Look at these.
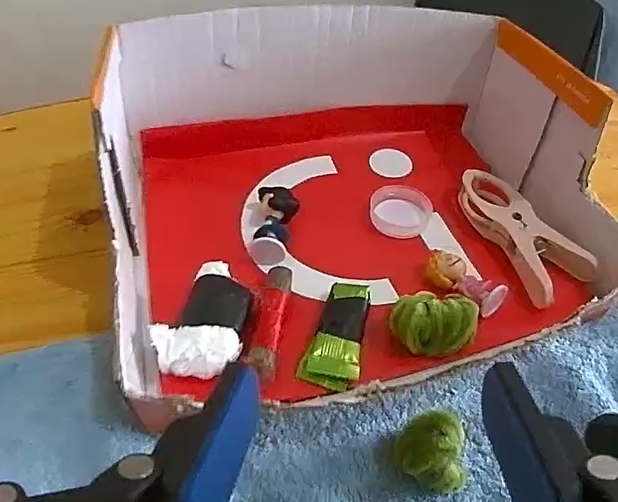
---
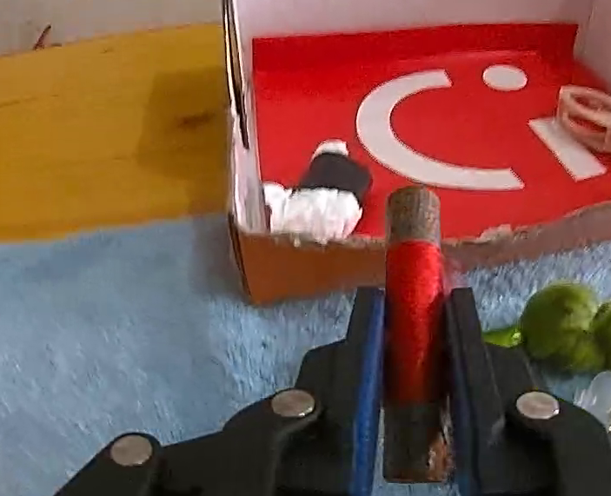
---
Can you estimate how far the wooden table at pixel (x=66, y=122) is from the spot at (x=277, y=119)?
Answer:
16.0cm
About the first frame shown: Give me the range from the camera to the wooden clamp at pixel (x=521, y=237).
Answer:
28.1cm
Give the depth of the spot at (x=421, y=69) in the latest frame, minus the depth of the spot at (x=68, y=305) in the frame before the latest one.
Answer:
9.8cm
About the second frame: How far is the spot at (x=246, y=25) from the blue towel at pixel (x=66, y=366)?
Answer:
24.4cm
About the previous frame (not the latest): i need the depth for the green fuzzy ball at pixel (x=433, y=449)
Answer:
19.1cm
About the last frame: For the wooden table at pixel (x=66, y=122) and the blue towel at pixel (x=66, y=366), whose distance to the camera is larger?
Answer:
The wooden table
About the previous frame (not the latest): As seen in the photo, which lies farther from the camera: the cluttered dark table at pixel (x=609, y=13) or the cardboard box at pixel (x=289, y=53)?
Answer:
The cluttered dark table
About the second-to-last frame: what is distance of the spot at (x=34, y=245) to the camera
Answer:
29.0cm
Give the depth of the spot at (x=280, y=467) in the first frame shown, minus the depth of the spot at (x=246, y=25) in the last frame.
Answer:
-13.0cm
